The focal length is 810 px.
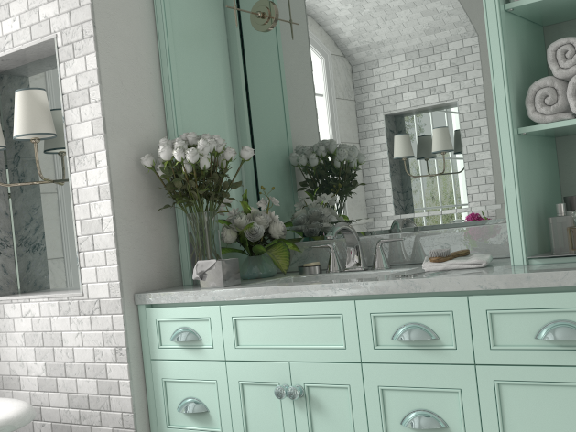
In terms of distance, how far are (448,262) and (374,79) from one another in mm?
988

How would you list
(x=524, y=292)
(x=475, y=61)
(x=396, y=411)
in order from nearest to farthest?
(x=524, y=292)
(x=396, y=411)
(x=475, y=61)

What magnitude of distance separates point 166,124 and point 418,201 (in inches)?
45.5

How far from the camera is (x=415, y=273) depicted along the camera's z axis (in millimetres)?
2833

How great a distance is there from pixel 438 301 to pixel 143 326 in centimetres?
133

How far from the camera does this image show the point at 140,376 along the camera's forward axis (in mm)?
3321

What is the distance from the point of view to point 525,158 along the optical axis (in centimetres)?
274

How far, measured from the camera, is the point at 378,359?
267 cm

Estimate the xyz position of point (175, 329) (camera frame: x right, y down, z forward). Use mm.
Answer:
(-448, 453, 3221)

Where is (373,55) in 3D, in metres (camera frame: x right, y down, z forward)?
(0.36, -0.68, 3.45)

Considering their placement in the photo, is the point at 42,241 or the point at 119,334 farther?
the point at 42,241

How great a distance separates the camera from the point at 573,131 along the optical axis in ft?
9.31

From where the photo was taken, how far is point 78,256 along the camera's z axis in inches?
134

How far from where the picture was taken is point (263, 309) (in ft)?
9.67

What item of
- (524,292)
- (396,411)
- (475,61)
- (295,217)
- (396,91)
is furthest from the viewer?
(295,217)

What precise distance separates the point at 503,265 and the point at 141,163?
1567mm

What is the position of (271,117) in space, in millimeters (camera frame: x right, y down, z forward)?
(-77, -458, 3779)

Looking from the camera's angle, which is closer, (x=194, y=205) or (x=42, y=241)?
(x=194, y=205)

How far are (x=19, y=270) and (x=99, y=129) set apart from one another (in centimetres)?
105

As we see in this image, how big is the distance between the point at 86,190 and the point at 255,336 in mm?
979

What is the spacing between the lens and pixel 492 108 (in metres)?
3.15

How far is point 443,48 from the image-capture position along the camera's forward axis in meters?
3.26

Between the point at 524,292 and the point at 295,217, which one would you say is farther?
the point at 295,217
